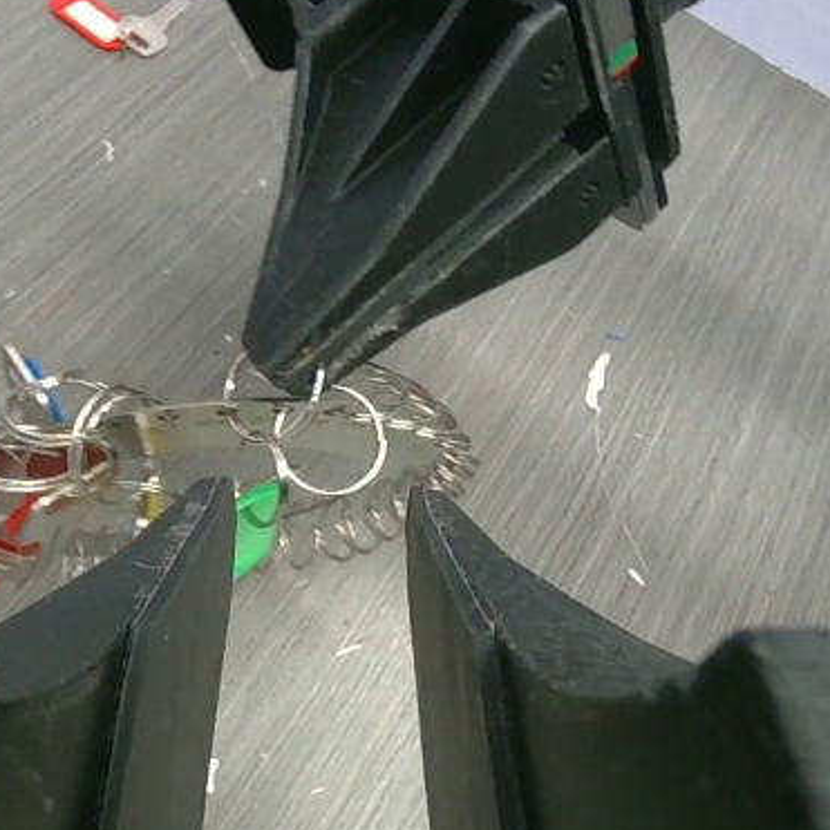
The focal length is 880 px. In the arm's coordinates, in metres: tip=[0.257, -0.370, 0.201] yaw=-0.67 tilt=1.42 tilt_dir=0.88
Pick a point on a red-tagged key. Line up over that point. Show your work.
Red-tagged key: pixel (77, 10)
Where the gripper would land: (231, 712)
Gap right in the picture: about -0.102 m
Gap up in the picture: about 0.330 m
Picture right, in the arm's axes = (cos(yaw), sin(yaw)) = (cos(-0.67), sin(-0.67)) = (0.784, -0.621)
Picture up, in the arm's axes = (-sin(yaw), cos(yaw)) = (0.621, 0.784)
Move = gap right * picture right + gap up * picture up = -0.102 * (0.784, -0.621) + 0.330 * (0.621, 0.784) = (0.125, 0.322) m
Target = tip + move = (0.257, -0.370) + (0.125, 0.322) = (0.382, -0.048) m
Distance to move = sqrt(0.125^2 + 0.322^2) = 0.345 m
Lined up to begin with (within 0.02 m)? 0.345 >= 0.02, so no
